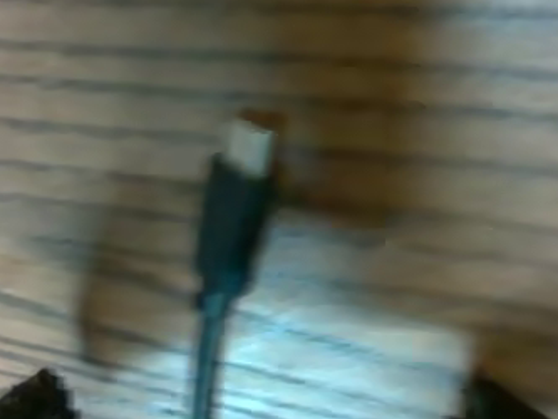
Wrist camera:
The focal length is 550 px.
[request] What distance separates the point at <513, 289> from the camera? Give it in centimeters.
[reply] ~9.0 centimeters
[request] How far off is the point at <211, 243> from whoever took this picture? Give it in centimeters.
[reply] ~9.1 centimeters
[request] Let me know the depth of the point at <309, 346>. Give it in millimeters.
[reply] ~99 millimeters
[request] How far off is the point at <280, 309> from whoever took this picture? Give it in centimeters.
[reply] ~9.7 centimeters
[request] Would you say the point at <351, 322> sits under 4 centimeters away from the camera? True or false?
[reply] false
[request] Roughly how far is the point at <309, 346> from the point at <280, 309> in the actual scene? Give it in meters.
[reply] ~0.009 meters
